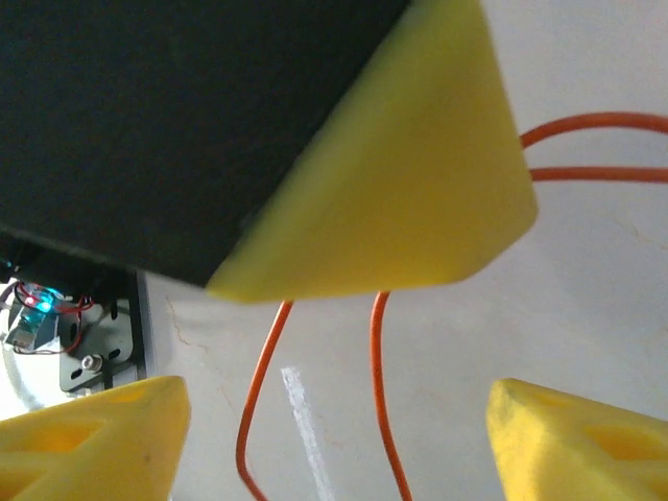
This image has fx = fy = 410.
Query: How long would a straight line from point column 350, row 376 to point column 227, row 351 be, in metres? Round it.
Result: 0.09 m
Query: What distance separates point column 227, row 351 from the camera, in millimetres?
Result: 271 mm
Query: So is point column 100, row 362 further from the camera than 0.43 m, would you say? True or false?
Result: false
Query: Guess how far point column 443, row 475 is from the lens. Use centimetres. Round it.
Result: 20 cm
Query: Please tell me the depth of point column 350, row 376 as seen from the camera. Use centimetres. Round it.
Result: 23 cm
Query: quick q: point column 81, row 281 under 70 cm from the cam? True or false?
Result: true
